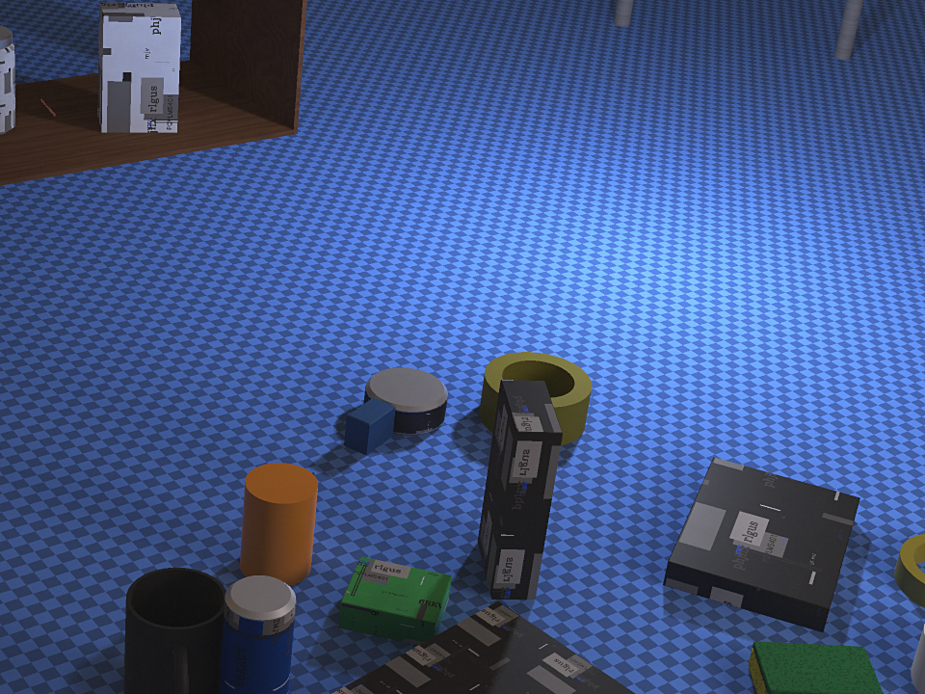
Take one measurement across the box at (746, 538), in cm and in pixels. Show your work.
True span: about 14.8 cm
Opposite edges: (685, 521), (841, 565)
Span in pixels = sqrt((841 - 685)^2 + (565 - 521)^2) = 162 px
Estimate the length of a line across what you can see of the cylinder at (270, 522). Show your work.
True span: about 6.1 cm
Opposite edges: (243, 520), (313, 526)
Span in pixels = sqrt((313 - 243)^2 + (526 - 520)^2) = 70 px
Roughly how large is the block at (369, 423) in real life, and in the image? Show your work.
True span: about 5.9 cm
Opposite edges: (366, 454), (372, 398)
Span in pixels = sqrt((372 - 366)^2 + (454 - 398)^2) = 56 px
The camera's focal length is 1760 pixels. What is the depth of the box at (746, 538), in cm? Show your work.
Depth = focal length * true span / span in pixels = 1760 * 14.8 / 162 = 160.8 cm
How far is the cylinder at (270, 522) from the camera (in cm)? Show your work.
Depth = focal length * true span / span in pixels = 1760 * 6.1 / 70 = 153.4 cm
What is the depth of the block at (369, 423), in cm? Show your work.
Depth = focal length * true span / span in pixels = 1760 * 5.9 / 56 = 185.4 cm
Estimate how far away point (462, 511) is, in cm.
167.3
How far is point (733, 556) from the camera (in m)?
1.610
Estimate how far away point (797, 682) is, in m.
1.462
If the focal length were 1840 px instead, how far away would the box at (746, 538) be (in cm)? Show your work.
Depth = focal length * true span / span in pixels = 1840 * 14.8 / 162 = 168.1 cm
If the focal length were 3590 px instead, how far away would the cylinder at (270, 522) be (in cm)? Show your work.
Depth = focal length * true span / span in pixels = 3590 * 6.1 / 70 = 312.8 cm
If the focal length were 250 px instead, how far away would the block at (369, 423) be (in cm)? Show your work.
Depth = focal length * true span / span in pixels = 250 * 5.9 / 56 = 26.3 cm
